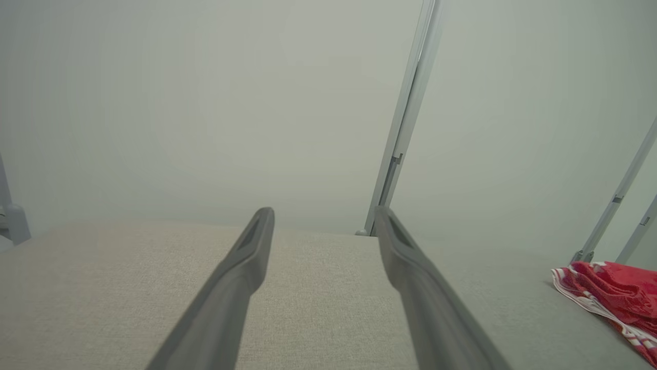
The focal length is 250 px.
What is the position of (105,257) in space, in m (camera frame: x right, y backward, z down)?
(-0.286, -0.314, 0.080)

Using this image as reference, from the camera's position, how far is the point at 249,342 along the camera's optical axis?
23.6cm

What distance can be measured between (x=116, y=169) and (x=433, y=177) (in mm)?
873

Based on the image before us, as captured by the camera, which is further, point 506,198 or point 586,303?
point 506,198

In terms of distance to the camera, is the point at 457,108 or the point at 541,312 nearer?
the point at 541,312

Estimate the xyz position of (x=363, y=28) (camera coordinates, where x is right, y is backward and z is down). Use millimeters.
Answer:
(84, -608, -406)

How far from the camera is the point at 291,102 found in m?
0.634

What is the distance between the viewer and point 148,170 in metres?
0.616

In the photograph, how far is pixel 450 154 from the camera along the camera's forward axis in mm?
779

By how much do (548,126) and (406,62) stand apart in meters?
0.531

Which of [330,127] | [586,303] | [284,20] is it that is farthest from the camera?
[330,127]

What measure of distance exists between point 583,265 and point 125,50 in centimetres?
97.6

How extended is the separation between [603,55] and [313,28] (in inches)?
35.33

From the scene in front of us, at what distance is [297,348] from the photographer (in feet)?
0.786

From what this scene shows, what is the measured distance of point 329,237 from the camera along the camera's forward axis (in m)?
0.477

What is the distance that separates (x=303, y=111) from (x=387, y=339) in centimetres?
54.5

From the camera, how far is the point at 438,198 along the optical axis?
827 millimetres

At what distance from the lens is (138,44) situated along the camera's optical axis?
522 mm

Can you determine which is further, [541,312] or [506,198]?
[506,198]

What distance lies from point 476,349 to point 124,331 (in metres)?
0.293

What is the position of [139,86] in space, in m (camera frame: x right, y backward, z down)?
(-0.422, -0.549, -0.241)

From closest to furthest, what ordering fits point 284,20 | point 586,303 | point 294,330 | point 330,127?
point 294,330, point 586,303, point 284,20, point 330,127

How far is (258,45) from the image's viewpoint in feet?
1.888
